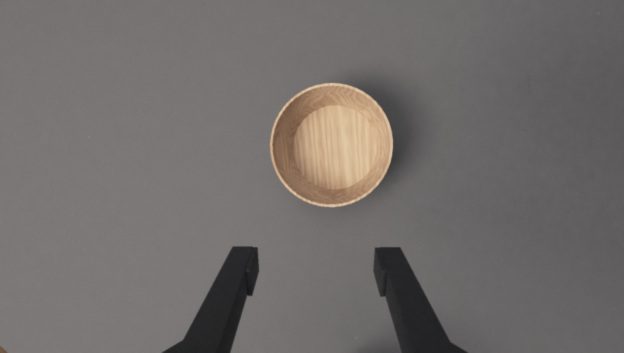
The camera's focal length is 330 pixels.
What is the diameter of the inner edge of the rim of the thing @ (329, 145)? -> approx. 3.2 inches
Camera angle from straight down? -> approx. 10°
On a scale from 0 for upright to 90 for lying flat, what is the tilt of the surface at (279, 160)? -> approx. 15°
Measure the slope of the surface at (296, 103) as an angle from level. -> approx. 75°
